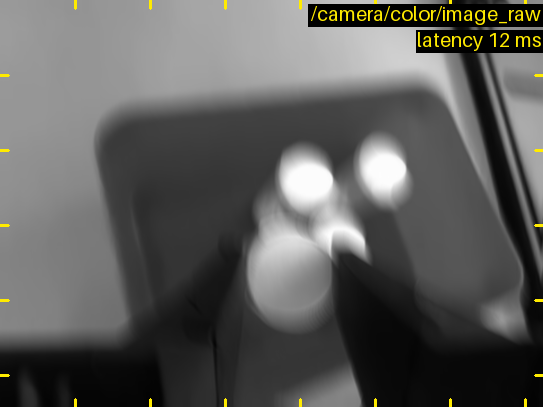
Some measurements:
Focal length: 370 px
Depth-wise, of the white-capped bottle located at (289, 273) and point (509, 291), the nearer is the white-capped bottle located at (289, 273).
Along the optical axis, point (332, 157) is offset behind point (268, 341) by 4.5 centimeters.
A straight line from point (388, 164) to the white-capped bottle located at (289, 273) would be 9.7 centimeters long.
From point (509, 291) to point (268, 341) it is 12.3 centimeters.
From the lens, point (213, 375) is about 6.0 centimeters away.
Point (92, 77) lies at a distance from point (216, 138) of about 9.2 centimeters.
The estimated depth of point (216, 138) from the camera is 17.8 centimeters.
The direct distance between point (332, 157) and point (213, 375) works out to 19.7 centimeters.
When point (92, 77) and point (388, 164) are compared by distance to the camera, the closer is point (388, 164).
